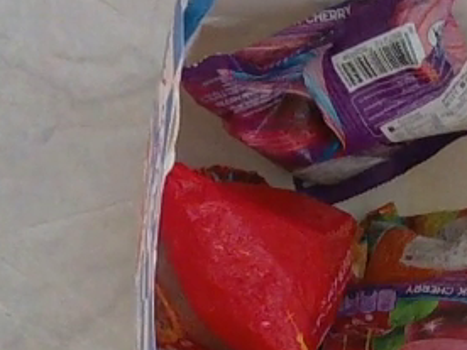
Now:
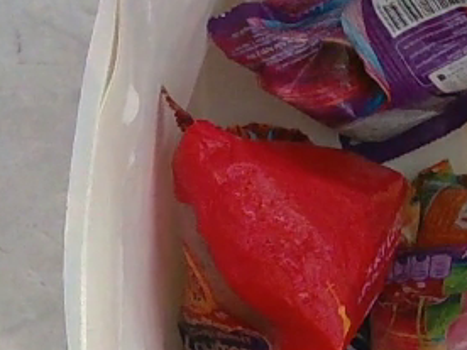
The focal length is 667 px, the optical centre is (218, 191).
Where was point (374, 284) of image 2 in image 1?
[328, 316]
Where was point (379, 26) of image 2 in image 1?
[338, 81]
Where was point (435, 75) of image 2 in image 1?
[386, 127]
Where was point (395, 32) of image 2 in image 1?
[351, 88]
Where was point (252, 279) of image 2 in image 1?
[219, 310]
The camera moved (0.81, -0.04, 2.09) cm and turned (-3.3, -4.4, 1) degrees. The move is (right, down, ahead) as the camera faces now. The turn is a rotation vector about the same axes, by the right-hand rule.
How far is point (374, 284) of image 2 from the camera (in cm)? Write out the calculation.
Match in image 1: (328, 316)
Lens distortion: small
Corrected for the turn = (328, 316) rotated by (3.3, 4.4, -1) degrees = (382, 276)
Disparity in x = 382 − 374 = 8 px, too small to triangulate
Depth ≈ 25.5 cm
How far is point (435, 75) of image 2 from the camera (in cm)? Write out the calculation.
Match in image 1: (386, 127)
Lens distortion: small
Corrected for the turn = (386, 127) rotated by (3.3, 4.4, -1) degrees = (442, 83)
Disparity in y = 83 − 75 = 8 px, too small to triangulate
Depth ≈ 26.1 cm
